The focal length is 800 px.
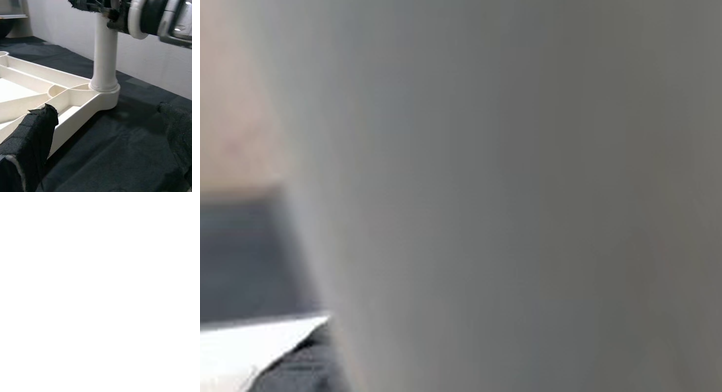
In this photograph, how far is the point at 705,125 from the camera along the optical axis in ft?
0.166

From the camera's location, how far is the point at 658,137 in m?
0.051

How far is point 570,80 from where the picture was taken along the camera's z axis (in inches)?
1.98

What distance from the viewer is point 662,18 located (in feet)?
0.162

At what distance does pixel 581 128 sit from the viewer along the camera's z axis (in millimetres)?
51

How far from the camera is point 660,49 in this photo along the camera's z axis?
0.163 ft

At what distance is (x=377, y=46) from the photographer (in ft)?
0.179
